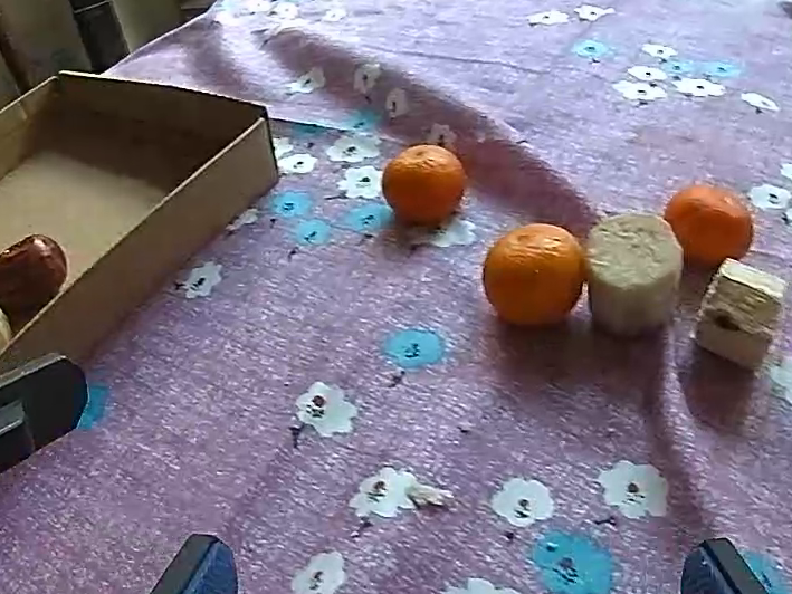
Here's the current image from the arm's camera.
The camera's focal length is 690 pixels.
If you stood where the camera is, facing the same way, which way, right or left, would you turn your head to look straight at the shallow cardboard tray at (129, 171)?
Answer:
left
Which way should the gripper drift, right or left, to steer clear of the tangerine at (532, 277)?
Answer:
left
